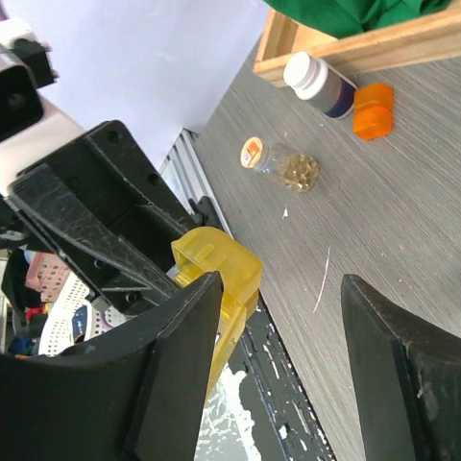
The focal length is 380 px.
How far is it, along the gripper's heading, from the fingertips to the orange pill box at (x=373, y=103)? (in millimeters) Projected onto the approach axis, the distance from the fingertips to the orange pill box at (x=373, y=103) comes to 299mm.
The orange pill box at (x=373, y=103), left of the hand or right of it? To line up with the orange pill box at (x=373, y=103), the gripper must shift right.
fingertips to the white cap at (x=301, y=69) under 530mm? yep
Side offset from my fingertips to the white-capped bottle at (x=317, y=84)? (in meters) Compared with the fingertips, the white-capped bottle at (x=317, y=84) sits off to the side by 0.037m right.
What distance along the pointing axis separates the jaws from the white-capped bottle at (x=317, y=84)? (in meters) Only counting the approach direction, the white-capped bottle at (x=317, y=84) is forward of the fingertip plane by 0.319m.
